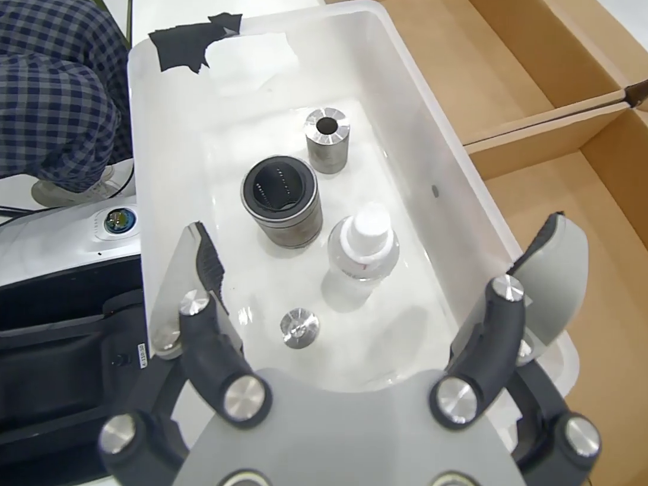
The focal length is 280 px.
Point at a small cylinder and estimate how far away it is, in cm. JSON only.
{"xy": [327, 127], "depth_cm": 23.9}
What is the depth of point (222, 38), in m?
0.203
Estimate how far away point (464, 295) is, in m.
0.218
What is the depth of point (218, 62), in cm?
21.6
